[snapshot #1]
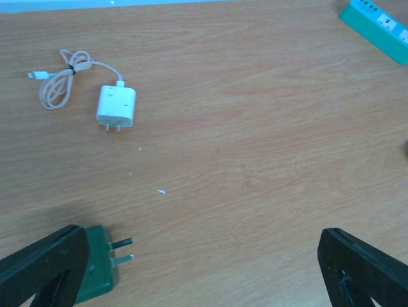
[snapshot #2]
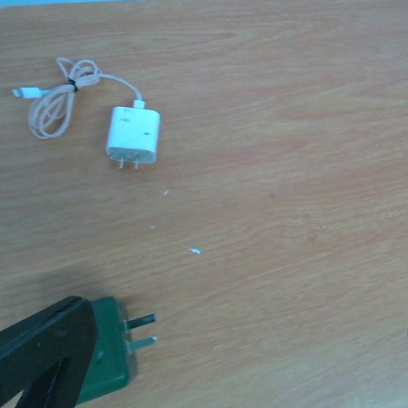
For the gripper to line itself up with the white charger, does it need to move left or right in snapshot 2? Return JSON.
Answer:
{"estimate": "left"}
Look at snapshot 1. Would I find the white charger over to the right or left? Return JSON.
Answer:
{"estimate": "left"}
